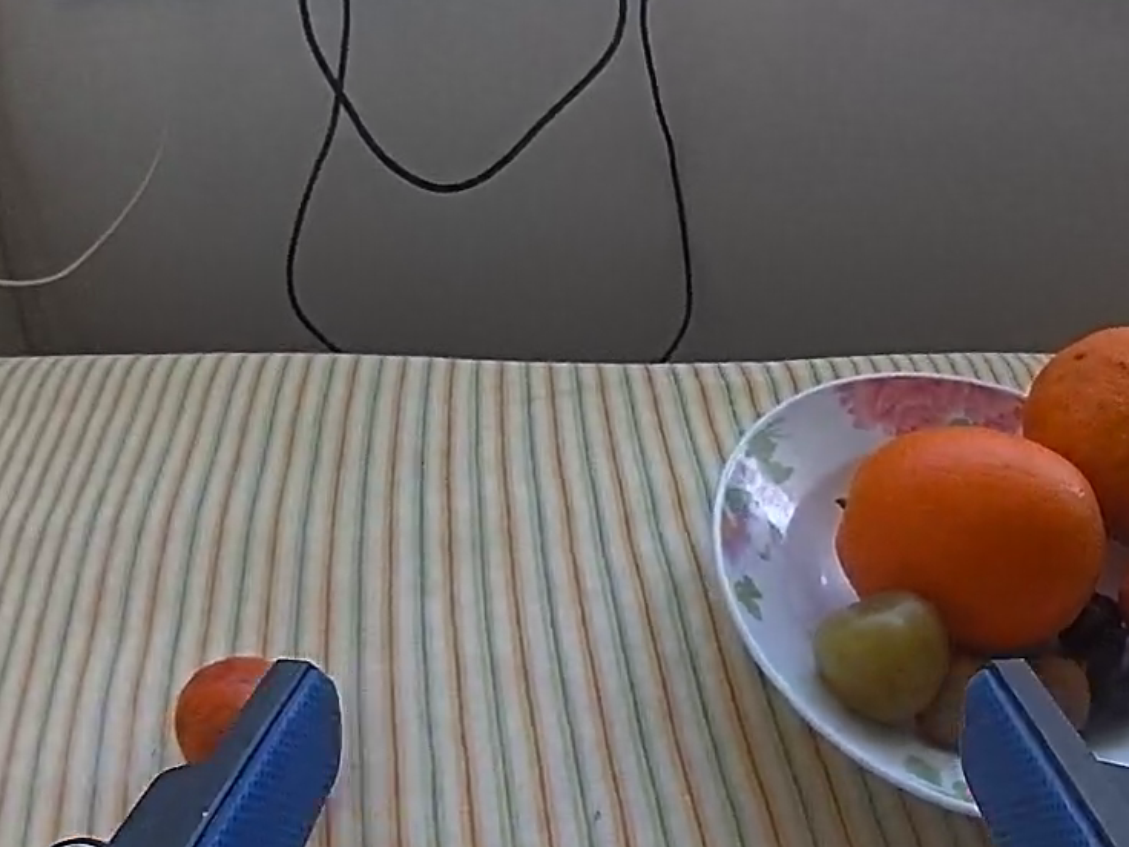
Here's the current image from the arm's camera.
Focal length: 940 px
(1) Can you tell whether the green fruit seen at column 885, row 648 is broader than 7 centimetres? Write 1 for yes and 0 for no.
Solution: 0
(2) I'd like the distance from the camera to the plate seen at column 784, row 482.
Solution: 28.4 centimetres.
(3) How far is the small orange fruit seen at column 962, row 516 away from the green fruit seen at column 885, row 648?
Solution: 4.0 centimetres.
